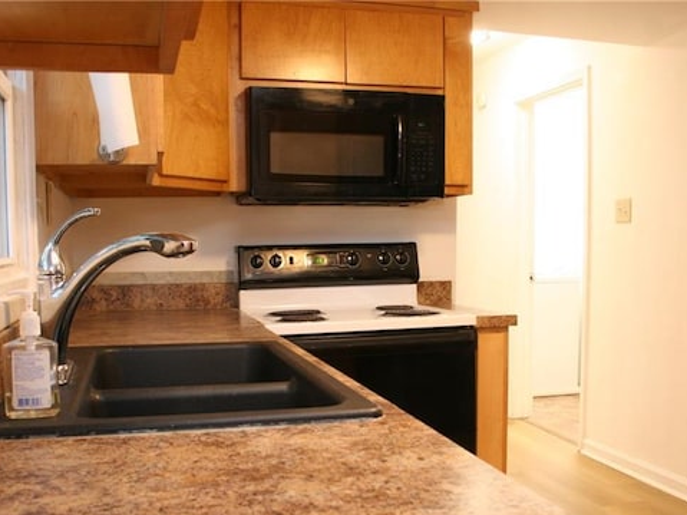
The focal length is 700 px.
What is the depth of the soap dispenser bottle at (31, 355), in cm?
83.9
